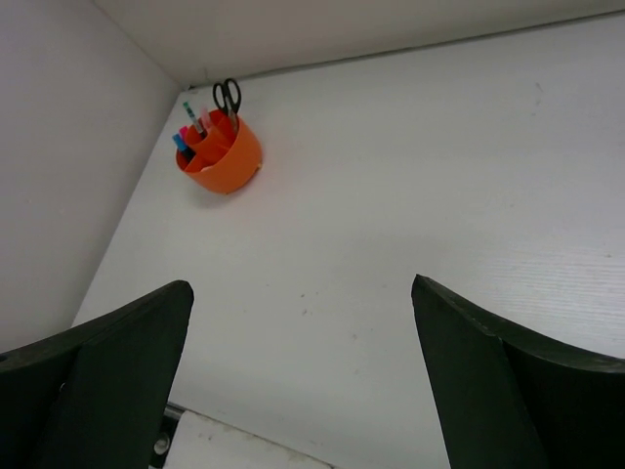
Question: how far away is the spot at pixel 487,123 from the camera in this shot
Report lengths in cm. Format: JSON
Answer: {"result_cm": 58.8}

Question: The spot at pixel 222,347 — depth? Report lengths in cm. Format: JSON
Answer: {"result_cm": 62.2}

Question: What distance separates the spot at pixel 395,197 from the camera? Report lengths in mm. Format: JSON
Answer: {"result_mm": 602}

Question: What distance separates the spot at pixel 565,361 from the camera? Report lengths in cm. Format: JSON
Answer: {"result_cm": 6.9}

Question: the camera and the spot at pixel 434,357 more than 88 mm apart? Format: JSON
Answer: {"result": true}

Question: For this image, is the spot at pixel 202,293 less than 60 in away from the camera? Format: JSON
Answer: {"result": true}

